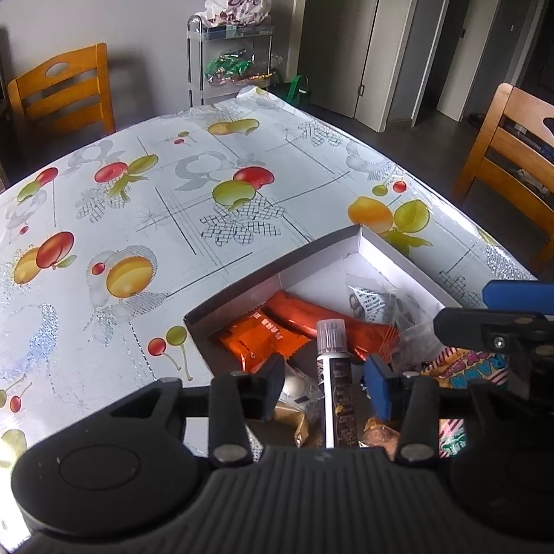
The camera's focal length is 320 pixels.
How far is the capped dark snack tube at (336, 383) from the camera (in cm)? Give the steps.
True size ≈ 2.0 cm
Opposite edges: (322, 385), (352, 382)
Apparent size = √((352 - 322)² + (385 - 382)²) = 30 px
Depth = focal length · true size / apparent size = 320 · 2.0 / 30 = 21.3 cm
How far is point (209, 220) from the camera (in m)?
0.341
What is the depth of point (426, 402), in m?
0.081
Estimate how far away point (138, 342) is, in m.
0.242
